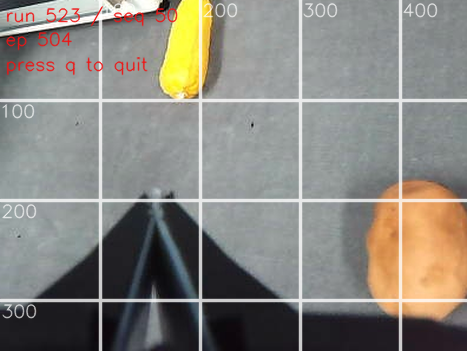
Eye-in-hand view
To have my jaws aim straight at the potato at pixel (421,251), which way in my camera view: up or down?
down

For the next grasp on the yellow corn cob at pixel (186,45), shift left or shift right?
right

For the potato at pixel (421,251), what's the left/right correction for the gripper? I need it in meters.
right by 0.159

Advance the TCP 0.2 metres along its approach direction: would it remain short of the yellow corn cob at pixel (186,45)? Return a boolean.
true

